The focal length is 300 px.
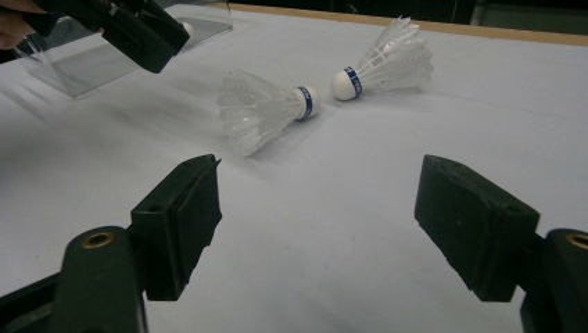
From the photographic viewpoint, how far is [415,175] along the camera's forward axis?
196 millimetres

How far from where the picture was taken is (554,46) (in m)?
0.314

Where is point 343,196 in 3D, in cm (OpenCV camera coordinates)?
(3.2, 1.8, 18.8)

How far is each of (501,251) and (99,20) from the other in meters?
0.231

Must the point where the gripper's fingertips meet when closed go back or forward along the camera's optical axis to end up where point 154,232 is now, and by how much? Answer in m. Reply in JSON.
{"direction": "back", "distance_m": 0.045}

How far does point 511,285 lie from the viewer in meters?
0.075

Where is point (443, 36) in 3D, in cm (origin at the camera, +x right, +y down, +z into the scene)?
(18.0, -15.7, 35.9)

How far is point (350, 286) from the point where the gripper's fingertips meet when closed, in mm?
61

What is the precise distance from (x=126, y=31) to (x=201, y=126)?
92mm

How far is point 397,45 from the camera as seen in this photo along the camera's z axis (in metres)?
0.243

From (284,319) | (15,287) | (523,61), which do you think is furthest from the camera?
(523,61)

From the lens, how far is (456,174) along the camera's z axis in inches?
3.41

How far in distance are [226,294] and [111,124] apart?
217 mm

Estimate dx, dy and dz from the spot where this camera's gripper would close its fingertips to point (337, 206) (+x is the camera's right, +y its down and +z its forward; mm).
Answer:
(18, 15, 70)

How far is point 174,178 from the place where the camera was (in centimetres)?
8.2

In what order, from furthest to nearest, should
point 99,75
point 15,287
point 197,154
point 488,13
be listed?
point 488,13 > point 99,75 > point 197,154 > point 15,287

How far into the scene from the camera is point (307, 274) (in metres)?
0.151

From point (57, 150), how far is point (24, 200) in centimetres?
5.7

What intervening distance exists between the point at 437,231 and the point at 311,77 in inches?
9.77

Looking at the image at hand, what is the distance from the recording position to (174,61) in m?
0.378

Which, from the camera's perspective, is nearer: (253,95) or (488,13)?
(253,95)

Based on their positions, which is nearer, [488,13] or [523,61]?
[523,61]

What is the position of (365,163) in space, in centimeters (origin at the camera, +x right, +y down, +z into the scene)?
(5.1, -0.3, 20.9)

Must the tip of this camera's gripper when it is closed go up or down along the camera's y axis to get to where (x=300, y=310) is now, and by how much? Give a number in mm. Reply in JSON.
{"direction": "down", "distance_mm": 57}

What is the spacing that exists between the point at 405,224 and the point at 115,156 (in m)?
0.222

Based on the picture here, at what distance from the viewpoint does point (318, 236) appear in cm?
16.7

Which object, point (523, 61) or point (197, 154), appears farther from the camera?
point (523, 61)
